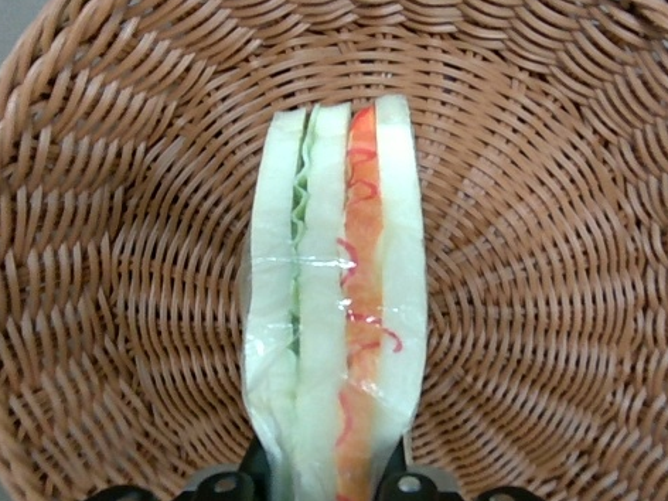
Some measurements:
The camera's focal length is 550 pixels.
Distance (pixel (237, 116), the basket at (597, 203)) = 144 millimeters.
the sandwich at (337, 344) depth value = 135 millimeters.
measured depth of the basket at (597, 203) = 207 millimeters.
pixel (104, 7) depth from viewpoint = 168 millimeters.
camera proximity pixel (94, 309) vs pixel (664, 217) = Pixel (664, 217).
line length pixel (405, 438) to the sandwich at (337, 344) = 28 millimeters.
